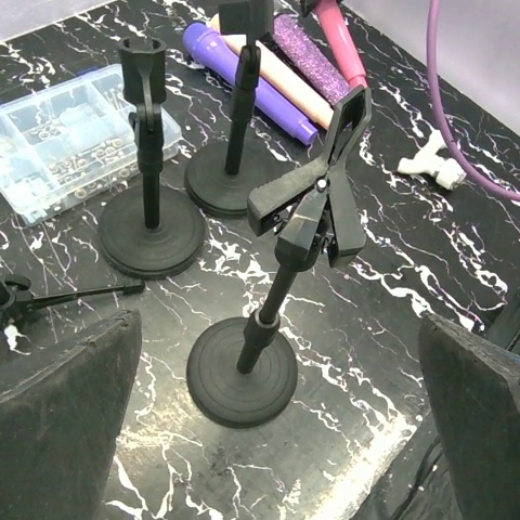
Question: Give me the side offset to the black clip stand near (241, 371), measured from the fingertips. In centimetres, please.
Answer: Just about 4.0 cm left.

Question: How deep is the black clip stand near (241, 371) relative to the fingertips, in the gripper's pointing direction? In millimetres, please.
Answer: About 126 mm, forward only.

